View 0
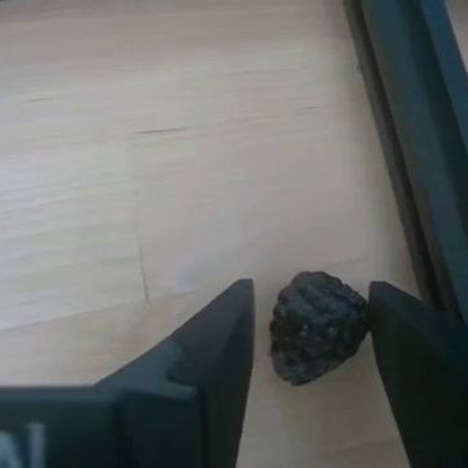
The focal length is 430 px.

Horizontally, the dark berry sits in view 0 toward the right.
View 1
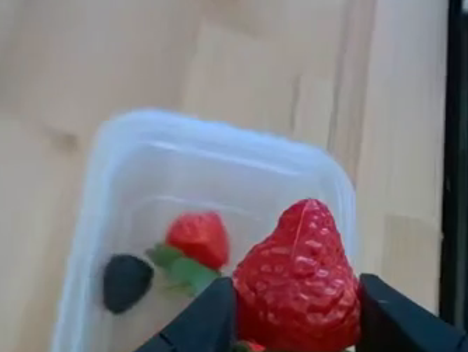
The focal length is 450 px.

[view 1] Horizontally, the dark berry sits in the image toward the left.
